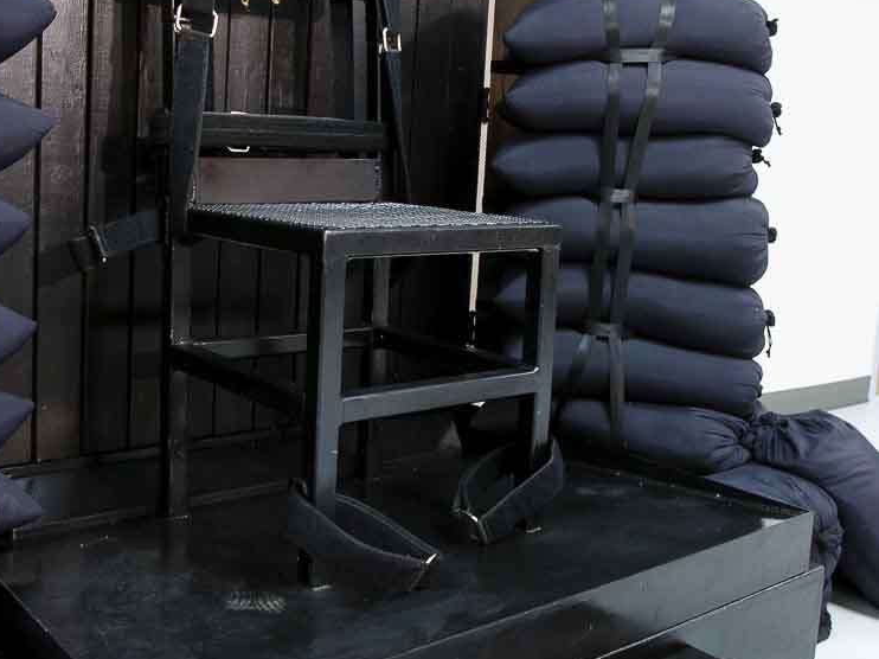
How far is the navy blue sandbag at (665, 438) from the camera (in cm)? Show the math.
Endpoints: (557, 432), (748, 450)
True span ≈ 35.8 cm
Apparent span = √((748 - 557)² + (450 - 432)²) = 192 px
Focal length ≈ 1130 px
Distance from the camera = focal length · true span / apparent span = 1130 · 35.8 / 192 = 210.7 cm
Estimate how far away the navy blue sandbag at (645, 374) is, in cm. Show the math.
Endpoints: (555, 362), (761, 386)
True span ≈ 38.7 cm
Apparent span = √((761 - 555)² + (386 - 362)²) = 207 px
Distance from the camera = focal length · true span / apparent span = 1130 · 38.7 / 207 = 211.3 cm
